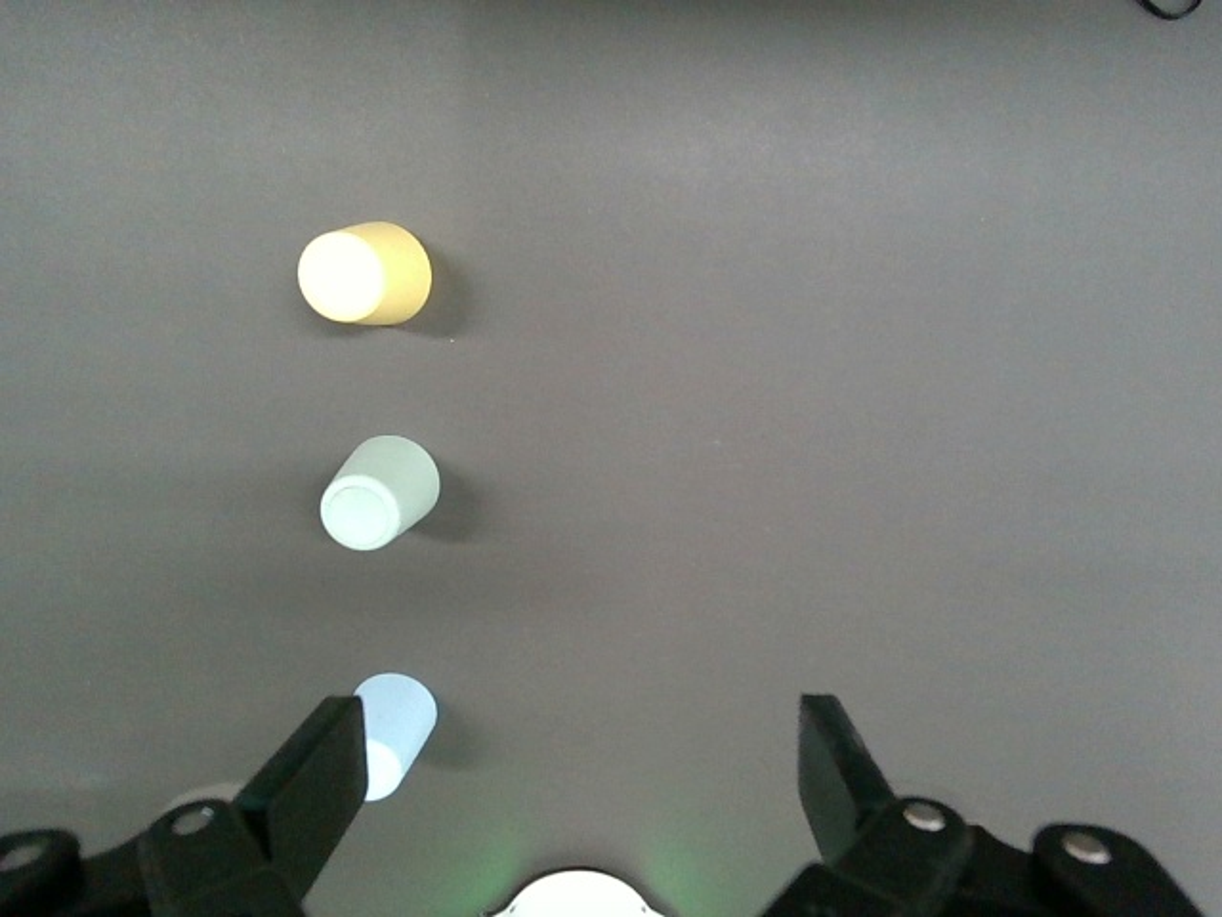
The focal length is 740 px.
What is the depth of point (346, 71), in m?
0.516
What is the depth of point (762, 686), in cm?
66.0
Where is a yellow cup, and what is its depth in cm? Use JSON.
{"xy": [367, 272], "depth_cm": 47.3}
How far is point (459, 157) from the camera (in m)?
0.534
